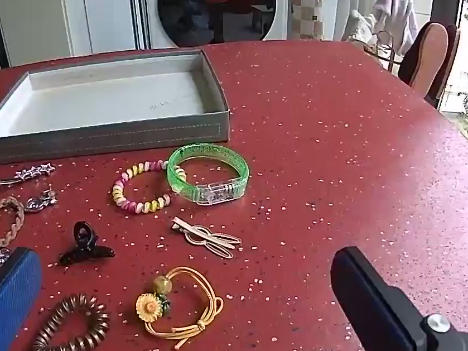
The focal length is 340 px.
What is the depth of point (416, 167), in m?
0.313
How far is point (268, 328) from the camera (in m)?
0.197
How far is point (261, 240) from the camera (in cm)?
25.9
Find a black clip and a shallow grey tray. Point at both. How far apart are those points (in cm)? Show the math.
Black clip: at (87, 251), depth ≈ 24.1 cm
Shallow grey tray: at (121, 102), depth ≈ 45.6 cm
Gap across the image ≈ 14.1 cm
Depth gap = 45.6 - 24.1 = 21.5 cm
Distance = sqrt(gap across the image^2 + depth gap^2) = sqrt(14.1^2 + 21.5^2) = 25.7 cm
